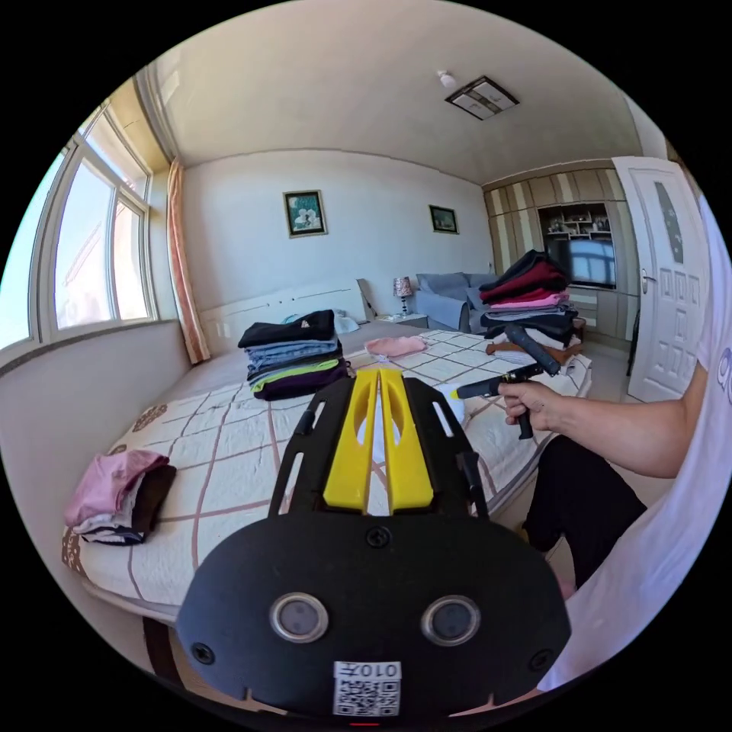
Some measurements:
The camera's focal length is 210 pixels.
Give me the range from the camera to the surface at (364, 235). around 233.9 cm
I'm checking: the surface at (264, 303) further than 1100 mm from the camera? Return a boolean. true
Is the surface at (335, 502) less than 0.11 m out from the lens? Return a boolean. true
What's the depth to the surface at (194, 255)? around 161.4 cm
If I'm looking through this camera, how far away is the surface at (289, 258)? around 208.0 cm
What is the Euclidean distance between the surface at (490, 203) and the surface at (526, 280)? around 411.3 cm
